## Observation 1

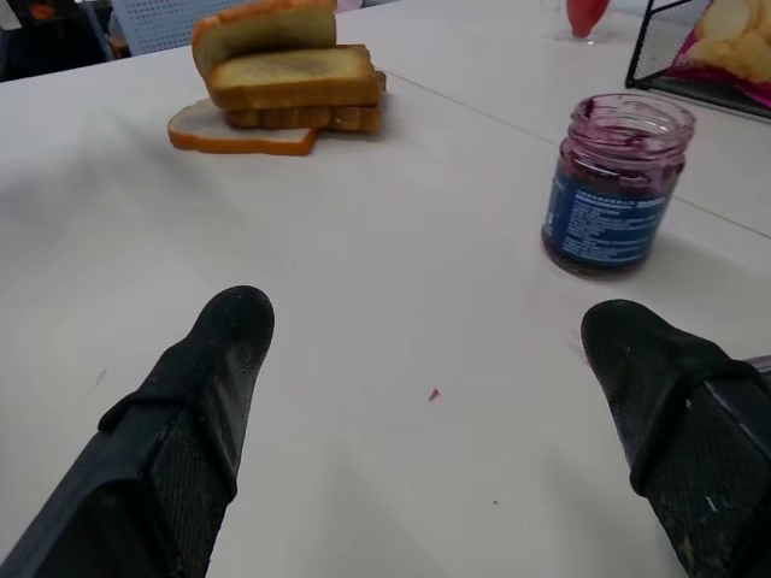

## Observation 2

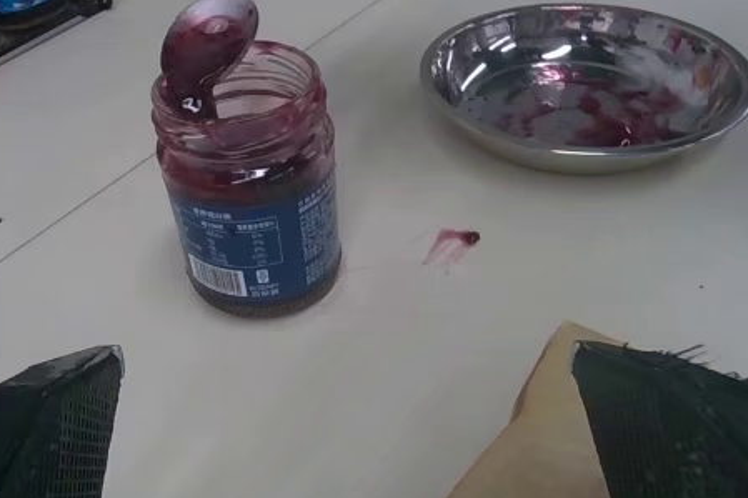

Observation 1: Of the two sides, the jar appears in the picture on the right.
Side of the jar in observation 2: left.
